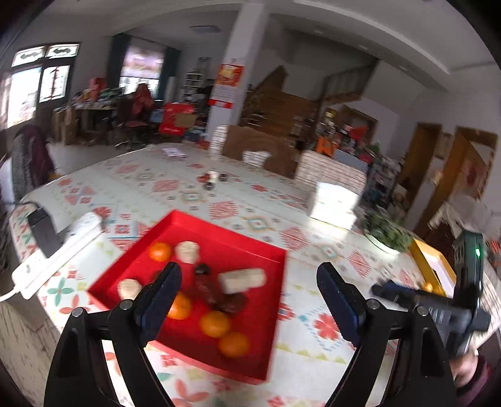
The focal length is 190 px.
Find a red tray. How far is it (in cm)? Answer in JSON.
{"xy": [265, 250], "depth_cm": 34.9}
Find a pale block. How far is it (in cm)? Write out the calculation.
Location: (242, 279)
Edge pixels: (240, 269), (244, 292)
Size in the image = √((244 - 240)² + (292 - 269)²) = 23 px
Physical size ≈ 3.4 cm
Depth = focal length × physical size / size in the image = 190 × 3.4 / 23 = 28.1 cm
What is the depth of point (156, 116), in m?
3.007
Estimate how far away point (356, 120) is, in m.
3.844
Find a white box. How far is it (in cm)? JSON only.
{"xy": [335, 200], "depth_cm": 54.7}
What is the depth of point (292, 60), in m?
3.806
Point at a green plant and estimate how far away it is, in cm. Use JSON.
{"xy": [387, 232], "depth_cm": 50.2}
